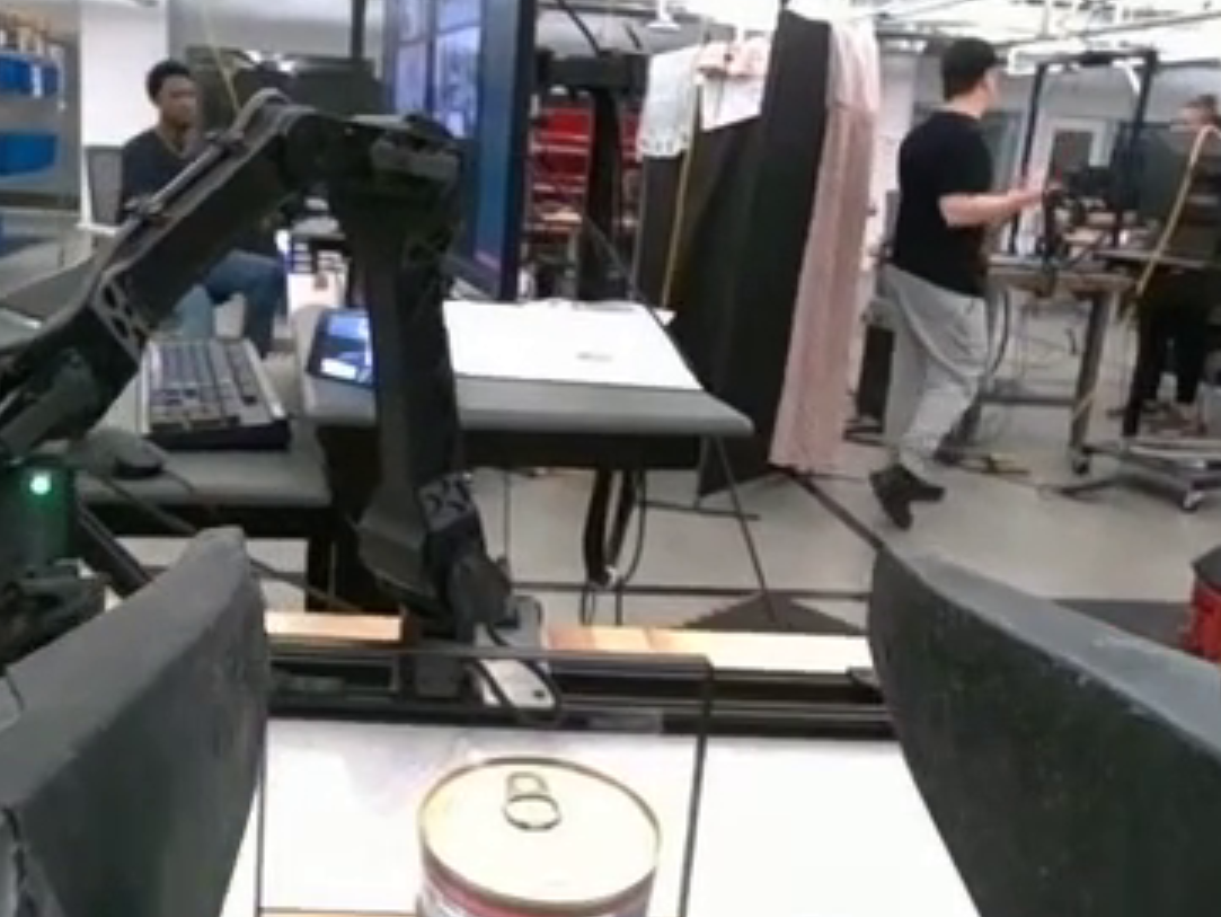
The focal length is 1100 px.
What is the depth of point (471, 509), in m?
0.74
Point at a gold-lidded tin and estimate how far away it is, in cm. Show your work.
Location: (539, 830)
Opposite edges: (424, 879), (651, 879)
Apparent span = 651 - 424 = 227 px
Physical span ≈ 7.6 cm
Depth = focal length * physical span / apparent span = 1100 * 7.6 / 227 = 36.8 cm
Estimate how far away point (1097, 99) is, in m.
5.04
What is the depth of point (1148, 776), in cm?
6.9
